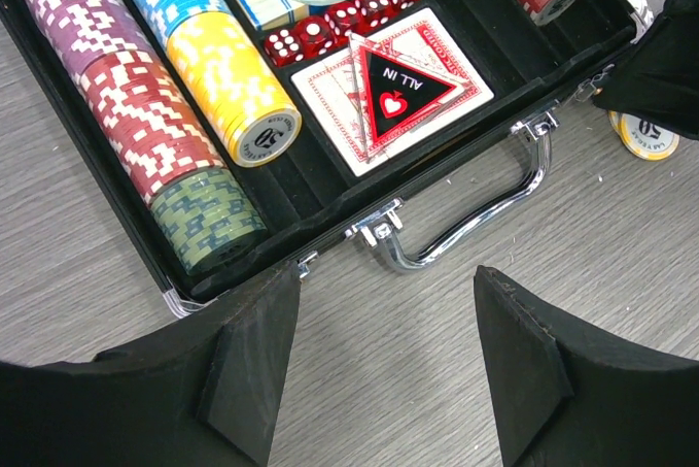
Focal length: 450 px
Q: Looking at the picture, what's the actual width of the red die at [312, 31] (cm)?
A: Around 1.8 centimeters
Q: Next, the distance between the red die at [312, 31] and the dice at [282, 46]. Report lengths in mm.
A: Around 19 millimeters
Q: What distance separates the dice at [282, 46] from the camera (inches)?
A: Around 9.2 inches
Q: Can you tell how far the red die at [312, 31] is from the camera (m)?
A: Around 0.237 meters
